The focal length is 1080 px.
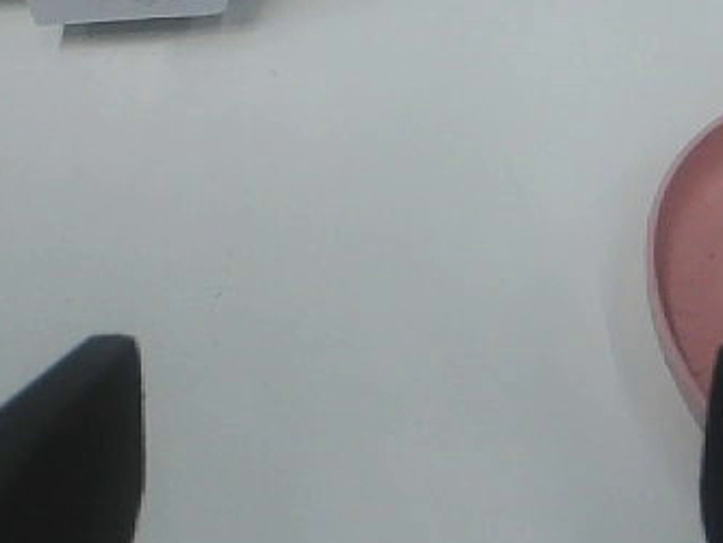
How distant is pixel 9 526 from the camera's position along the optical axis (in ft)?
0.288

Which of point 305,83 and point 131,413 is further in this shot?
point 305,83

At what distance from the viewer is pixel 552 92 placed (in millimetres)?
475

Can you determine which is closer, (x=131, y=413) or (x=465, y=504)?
(x=131, y=413)

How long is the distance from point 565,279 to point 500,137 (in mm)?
77

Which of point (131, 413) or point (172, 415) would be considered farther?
point (172, 415)

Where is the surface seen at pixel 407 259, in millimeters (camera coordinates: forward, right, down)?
(432, 18, -5)

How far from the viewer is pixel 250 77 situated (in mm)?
500

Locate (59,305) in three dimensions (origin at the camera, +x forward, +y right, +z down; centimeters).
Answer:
(43.7, -11.7, 1.2)

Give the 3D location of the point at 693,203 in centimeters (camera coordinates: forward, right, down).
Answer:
(42.8, 13.3, -2.7)

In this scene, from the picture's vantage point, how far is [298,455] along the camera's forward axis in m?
0.390

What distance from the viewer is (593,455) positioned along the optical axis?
37.8 cm

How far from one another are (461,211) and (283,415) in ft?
0.362

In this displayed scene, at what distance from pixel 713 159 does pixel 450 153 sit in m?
0.109

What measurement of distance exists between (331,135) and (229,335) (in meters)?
0.105

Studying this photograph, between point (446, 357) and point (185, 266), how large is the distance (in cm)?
11.2

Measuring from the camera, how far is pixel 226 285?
43.4 cm

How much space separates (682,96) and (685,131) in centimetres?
2.0

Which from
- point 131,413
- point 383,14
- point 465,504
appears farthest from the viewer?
point 383,14

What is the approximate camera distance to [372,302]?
1.386 feet

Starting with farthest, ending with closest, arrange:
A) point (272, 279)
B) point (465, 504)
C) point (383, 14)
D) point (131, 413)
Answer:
point (383, 14) > point (272, 279) > point (465, 504) > point (131, 413)

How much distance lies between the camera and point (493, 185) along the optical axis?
449mm

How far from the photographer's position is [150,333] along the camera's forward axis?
0.425 meters
